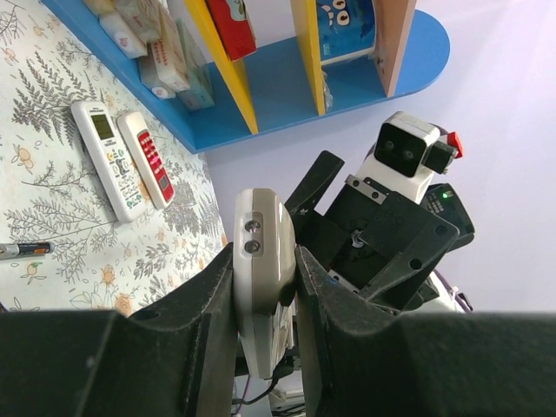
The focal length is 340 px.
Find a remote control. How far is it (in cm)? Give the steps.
Position in the image: (110, 156)
Edge pixels: (87, 101), (137, 217)
Size in the image = √((137 - 87)² + (217 - 101)²) = 126 px
Physical size ≈ 12.8 cm
Distance from the camera = focal length · physical size / size in the image = 340 · 12.8 / 126 = 34.5 cm
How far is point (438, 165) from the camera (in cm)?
27.2
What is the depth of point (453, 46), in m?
0.749
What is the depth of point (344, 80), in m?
0.649
